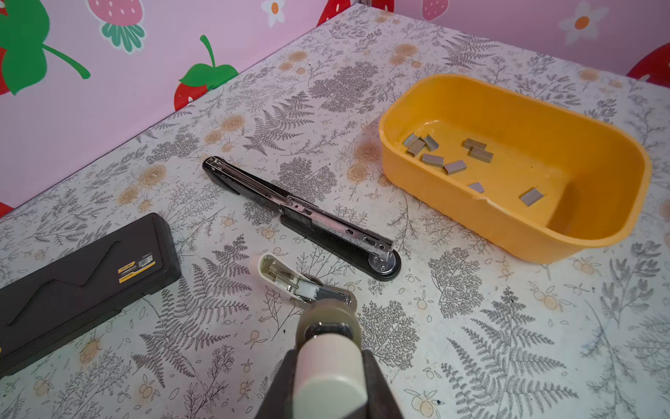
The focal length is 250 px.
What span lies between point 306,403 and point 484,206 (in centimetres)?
23.2

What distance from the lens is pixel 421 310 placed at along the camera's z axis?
9.65 inches

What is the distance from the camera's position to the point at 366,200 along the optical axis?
32.3 centimetres

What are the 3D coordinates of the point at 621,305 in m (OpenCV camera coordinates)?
(0.273, 0.085, 0.236)

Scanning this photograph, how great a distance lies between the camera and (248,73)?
51.5 centimetres

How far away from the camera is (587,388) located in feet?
0.670

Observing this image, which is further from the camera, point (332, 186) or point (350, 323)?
point (332, 186)

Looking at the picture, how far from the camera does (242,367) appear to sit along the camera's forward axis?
0.748 feet

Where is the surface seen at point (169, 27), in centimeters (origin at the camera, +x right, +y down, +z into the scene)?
(-28.2, -28.9, 42.9)

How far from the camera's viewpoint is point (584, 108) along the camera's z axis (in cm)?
38.3

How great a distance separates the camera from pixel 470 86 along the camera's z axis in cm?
33.3

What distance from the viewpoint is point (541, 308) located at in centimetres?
23.9

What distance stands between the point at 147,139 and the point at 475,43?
2.083 ft

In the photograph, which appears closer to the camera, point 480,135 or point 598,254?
point 598,254

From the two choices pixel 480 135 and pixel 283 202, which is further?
pixel 480 135

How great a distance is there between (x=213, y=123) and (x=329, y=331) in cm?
44.4

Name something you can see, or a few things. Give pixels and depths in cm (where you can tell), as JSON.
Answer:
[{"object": "black case", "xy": [74, 280], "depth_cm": 26.2}, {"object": "small cream stapler", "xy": [289, 282], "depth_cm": 23.1}, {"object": "staples", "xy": [433, 159]}, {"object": "yellow tray", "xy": [522, 234], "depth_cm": 23.0}, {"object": "long black stapler", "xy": [304, 215], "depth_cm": 28.0}]

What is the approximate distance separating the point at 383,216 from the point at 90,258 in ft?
1.128
